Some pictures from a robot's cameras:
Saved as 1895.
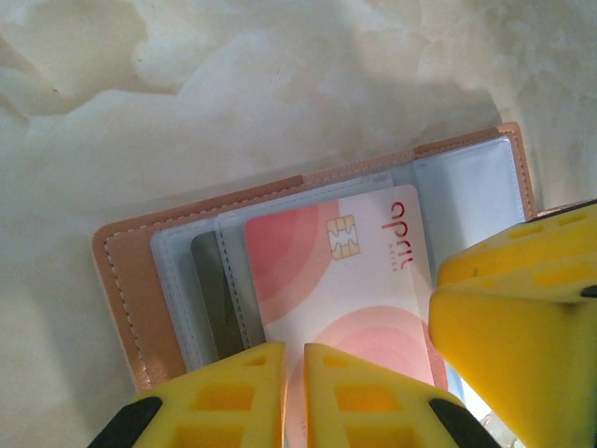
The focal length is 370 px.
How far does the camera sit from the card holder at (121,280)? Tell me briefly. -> About 8.5 centimeters from the camera.
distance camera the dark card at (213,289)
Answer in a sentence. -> It's 8.9 centimeters away.
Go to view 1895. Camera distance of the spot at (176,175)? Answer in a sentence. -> The camera is 9.6 centimeters from the spot at (176,175).
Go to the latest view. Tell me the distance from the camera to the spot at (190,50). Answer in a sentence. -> The camera is 9.8 centimeters from the spot at (190,50).
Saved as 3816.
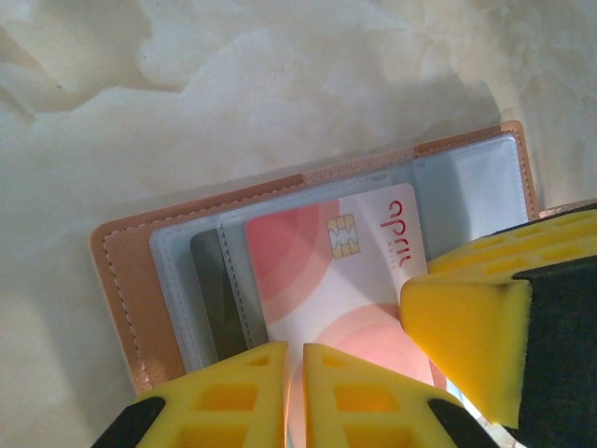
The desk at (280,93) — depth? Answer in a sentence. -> The camera is 10.8 centimeters from the desk at (280,93).
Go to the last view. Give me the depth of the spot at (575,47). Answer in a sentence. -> It's roughly 17.1 centimeters from the lens.
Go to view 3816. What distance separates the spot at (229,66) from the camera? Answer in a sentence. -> The camera is 10.2 centimeters from the spot at (229,66).
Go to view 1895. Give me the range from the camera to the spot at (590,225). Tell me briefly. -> Around 9.5 centimeters.
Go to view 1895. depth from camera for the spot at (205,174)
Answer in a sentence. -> The camera is 9.9 centimeters from the spot at (205,174).
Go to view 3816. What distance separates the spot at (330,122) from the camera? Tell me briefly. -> 11.5 centimeters, roughly.
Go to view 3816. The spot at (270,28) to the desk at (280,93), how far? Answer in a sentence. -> The distance is about 1.9 centimeters.
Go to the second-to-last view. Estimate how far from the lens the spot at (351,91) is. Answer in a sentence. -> That's 11.9 centimeters.
